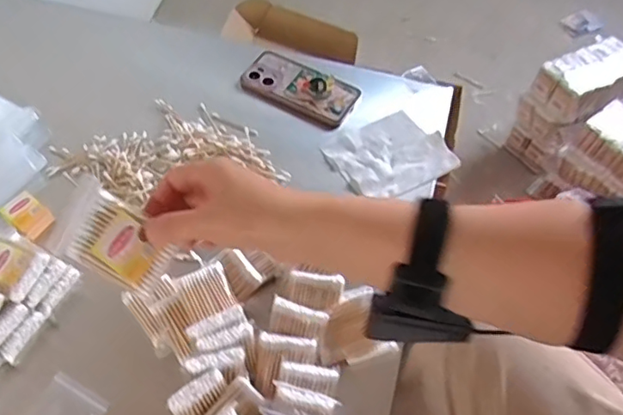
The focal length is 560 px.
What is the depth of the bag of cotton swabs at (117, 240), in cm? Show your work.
Opposite edges: (64, 208), (168, 265)
Actual span ~ 9.0 cm
Span in pixels = sqrt((168 - 64)**2 + (265 - 208)**2) = 119 px
Depth = focal length * actual span / span in pixels = 560 * 9.0 / 119 = 42.4 cm
